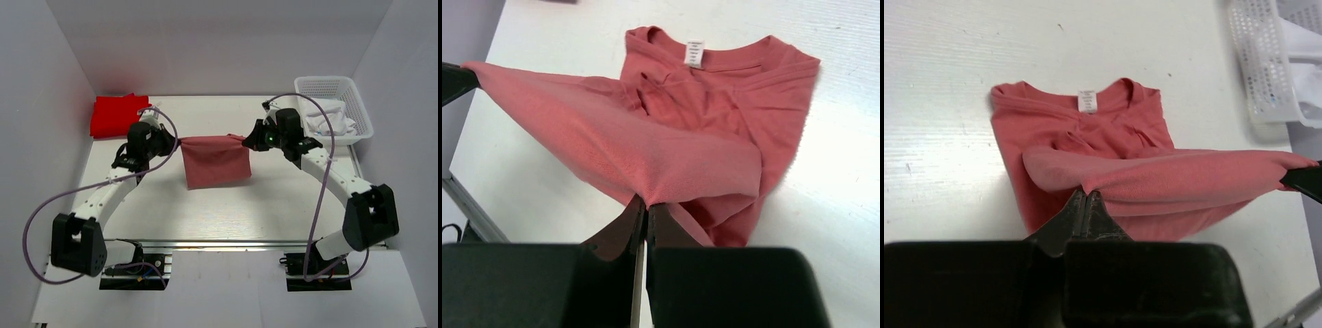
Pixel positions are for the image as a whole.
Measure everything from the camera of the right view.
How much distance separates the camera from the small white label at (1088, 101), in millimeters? Estimated at 366 mm.
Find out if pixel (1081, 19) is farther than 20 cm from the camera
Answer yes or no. yes
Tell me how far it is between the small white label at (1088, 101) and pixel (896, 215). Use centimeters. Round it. About 25 cm apart.
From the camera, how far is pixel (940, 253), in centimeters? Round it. Depth: 3 cm.
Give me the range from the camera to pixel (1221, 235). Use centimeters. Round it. I'd estimate 48 cm.
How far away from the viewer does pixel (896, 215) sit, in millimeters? 247 mm, roughly.
